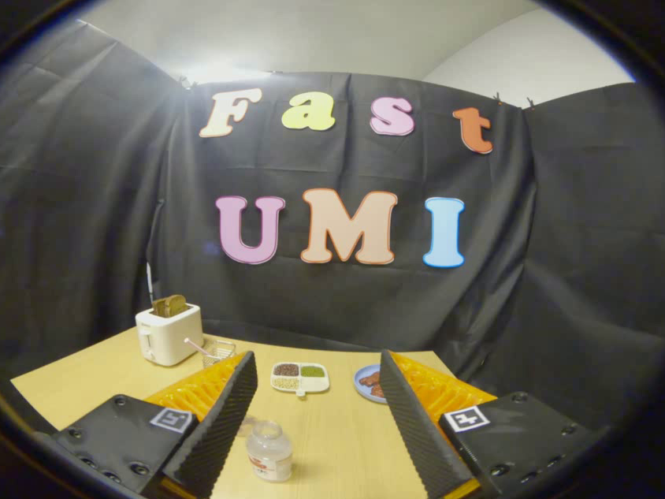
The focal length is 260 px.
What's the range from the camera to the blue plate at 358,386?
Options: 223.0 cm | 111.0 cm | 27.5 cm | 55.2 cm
55.2 cm
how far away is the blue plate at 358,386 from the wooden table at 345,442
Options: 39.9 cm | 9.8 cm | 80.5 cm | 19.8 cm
19.8 cm
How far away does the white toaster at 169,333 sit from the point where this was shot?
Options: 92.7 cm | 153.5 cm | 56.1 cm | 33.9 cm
56.1 cm
